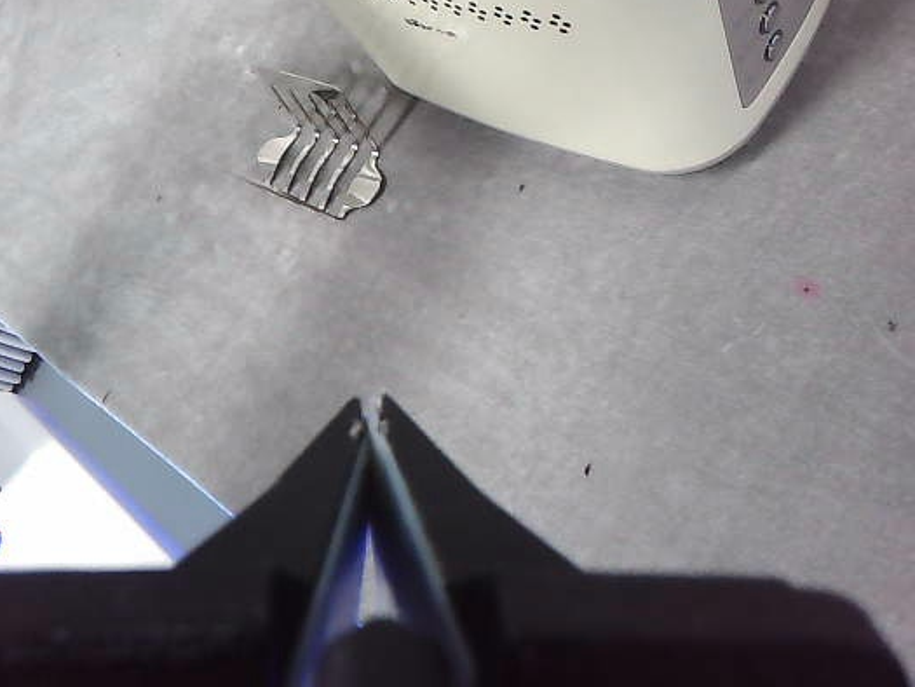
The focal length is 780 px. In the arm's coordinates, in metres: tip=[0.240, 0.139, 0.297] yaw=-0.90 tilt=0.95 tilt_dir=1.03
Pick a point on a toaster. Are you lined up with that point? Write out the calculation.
Toaster: pixel (626, 20)
Where the gripper would land, going straight down: (653, 613)
Gap right in the image ~ 0.043 m, ignoring height (the point only appears left of the landing spot because of the viewpoint)
Gap up in the image ~ 0.191 m
Image right, in the arm's axes = (cos(yaw), sin(yaw)) = (cos(-0.90), sin(-0.90)) = (0.622, -0.783)
Image up, in the arm's axes = (-sin(yaw), cos(yaw)) = (0.783, 0.622)
Move = gap right * image right + gap up * image up = 0.043 * (0.622, -0.783) + 0.191 * (0.783, 0.622) = (0.176, 0.085) m
Target = tip + move = (0.240, 0.139) + (0.176, 0.085) = (0.416, 0.224) m
Distance to move = sqrt(0.176**2 + 0.085**2) = 0.195 m
Lined up (within 0.02 m)? 0.195 >= 0.02, so no
